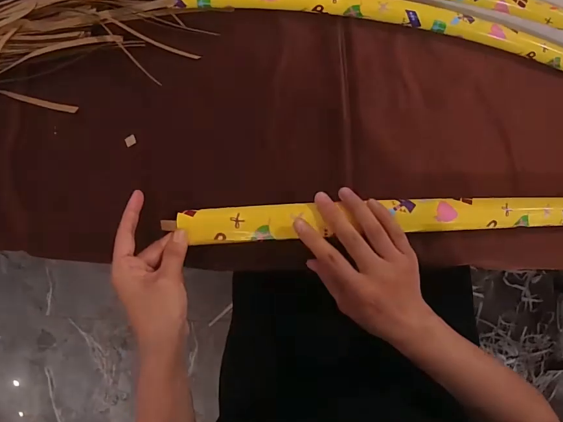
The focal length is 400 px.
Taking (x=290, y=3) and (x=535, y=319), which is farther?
(x=535, y=319)

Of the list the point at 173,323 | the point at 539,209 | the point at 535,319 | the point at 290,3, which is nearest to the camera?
the point at 173,323

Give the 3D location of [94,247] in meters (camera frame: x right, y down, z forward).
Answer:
(-0.194, 0.036, 0.381)

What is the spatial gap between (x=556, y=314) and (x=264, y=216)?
1258mm

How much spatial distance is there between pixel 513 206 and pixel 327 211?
192 mm

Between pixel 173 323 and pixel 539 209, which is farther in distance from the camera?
pixel 539 209

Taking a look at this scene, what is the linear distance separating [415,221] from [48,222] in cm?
37.7

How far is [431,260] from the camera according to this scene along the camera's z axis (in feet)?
1.241

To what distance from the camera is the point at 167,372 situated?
1.036 ft

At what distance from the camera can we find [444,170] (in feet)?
1.265

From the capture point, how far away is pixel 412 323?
345 mm

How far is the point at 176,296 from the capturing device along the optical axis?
1.035 ft

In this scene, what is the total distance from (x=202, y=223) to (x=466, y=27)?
36.1 cm

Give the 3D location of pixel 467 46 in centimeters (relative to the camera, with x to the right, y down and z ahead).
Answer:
(23.1, -20.3, 41.9)

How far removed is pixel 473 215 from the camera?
0.349 meters

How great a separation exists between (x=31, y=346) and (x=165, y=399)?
44.76 inches

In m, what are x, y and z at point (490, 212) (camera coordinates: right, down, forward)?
(0.203, -0.003, 0.349)

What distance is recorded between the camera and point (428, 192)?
377 millimetres

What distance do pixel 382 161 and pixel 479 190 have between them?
0.363 feet

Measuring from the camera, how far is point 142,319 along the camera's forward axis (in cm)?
31.0

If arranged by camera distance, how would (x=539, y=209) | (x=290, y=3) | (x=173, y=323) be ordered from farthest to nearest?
(x=290, y=3) > (x=539, y=209) > (x=173, y=323)

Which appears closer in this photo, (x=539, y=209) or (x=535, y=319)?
(x=539, y=209)

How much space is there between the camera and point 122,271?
314mm
